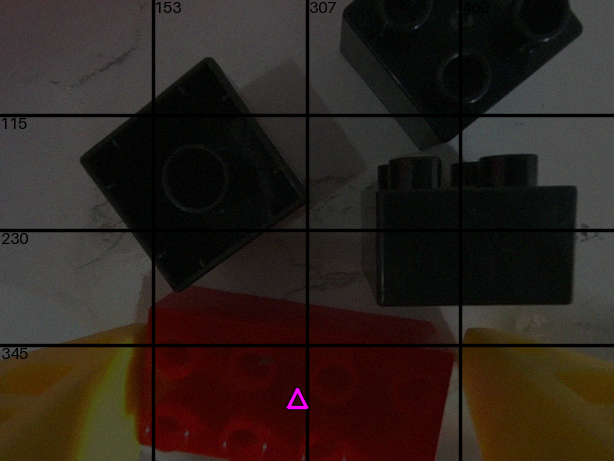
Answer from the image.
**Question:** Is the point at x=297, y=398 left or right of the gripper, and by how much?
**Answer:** 0.2 centimetres to the left

